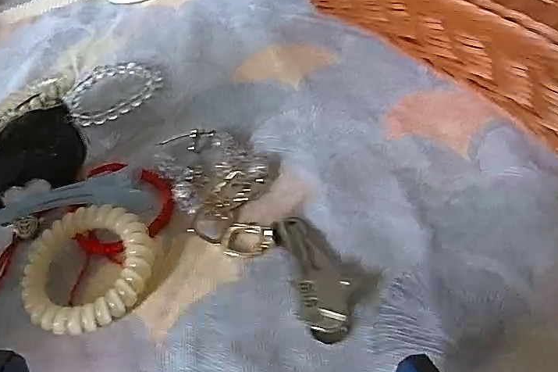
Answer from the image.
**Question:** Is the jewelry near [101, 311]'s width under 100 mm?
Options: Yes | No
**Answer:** Yes

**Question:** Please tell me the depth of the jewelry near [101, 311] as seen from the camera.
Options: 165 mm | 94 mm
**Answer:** 165 mm

